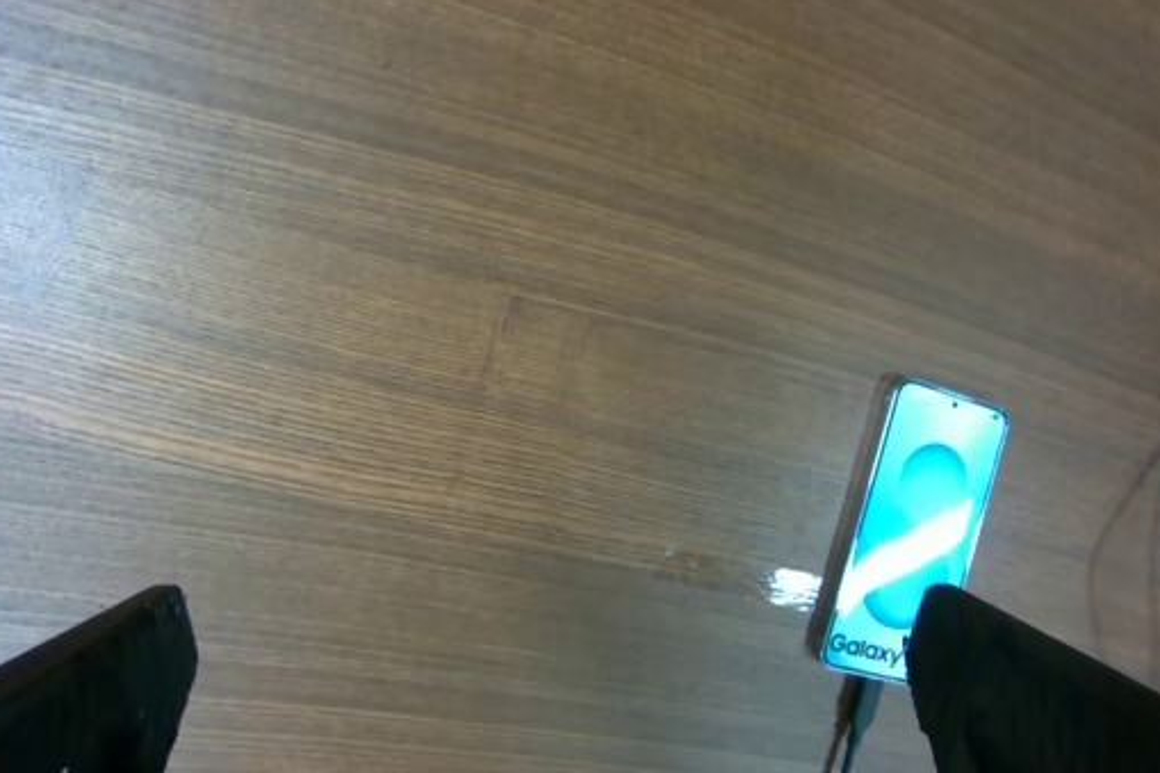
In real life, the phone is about 14.6 centimetres long.
